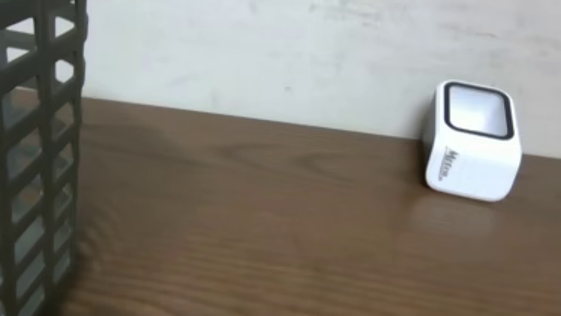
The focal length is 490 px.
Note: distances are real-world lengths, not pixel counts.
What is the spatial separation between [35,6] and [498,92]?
502 millimetres

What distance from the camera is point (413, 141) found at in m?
0.64

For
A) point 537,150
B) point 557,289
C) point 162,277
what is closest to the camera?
point 162,277

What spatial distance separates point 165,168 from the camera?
0.48 meters

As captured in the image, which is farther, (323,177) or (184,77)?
(184,77)

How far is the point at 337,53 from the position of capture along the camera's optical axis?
58.9 cm

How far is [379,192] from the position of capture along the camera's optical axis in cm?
50.5

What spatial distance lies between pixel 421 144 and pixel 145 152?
1.125 ft

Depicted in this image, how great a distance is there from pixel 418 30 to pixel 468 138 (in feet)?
0.51

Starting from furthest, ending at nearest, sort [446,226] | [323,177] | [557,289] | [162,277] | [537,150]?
[537,150] → [323,177] → [446,226] → [557,289] → [162,277]

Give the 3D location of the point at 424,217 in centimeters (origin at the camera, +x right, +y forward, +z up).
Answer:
(13.9, 47.4, -5.9)

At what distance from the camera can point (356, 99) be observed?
2.024ft

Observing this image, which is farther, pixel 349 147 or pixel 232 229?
pixel 349 147

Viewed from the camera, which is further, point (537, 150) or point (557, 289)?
point (537, 150)

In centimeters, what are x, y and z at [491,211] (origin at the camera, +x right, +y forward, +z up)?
(21.8, 50.6, -5.6)

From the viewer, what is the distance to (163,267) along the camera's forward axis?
0.35m

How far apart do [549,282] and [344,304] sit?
0.637 ft

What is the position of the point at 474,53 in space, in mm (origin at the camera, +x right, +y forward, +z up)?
(228, 592, 122)

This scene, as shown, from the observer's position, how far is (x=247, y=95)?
611 mm

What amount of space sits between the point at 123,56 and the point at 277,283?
36.5 centimetres

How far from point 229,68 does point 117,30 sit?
0.14 meters

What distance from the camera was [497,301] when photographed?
1.245 ft

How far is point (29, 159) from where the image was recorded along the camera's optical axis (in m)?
0.20
